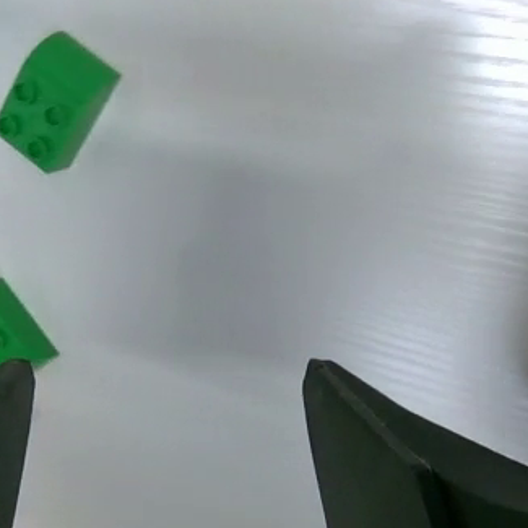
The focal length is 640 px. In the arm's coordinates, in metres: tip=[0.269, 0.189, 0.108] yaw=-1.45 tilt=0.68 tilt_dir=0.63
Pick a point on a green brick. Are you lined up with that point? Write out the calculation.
Green brick: at (60, 91)
Where the gripper would land if lowered vertically: (280, 255)
Offset right in the picture: about -0.084 m
Offset up in the picture: about 0.064 m
Picture right, in the arm's axes = (cos(yaw), sin(yaw)) = (cos(-1.45), sin(-1.45)) = (0.121, -0.993)
Picture up, in the arm's axes = (-sin(yaw), cos(yaw)) = (0.993, 0.121)
Move = offset right * picture right + offset up * picture up = -0.084 * (0.121, -0.993) + 0.064 * (0.993, 0.121) = (0.053, 0.091) m
Goal = tip + move = (0.269, 0.189) + (0.053, 0.091) = (0.322, 0.280) m
Distance to move = sqrt(0.053^2 + 0.091^2) = 0.105 m
Lined up (within 0.02 m)? 0.105 >= 0.02, so no
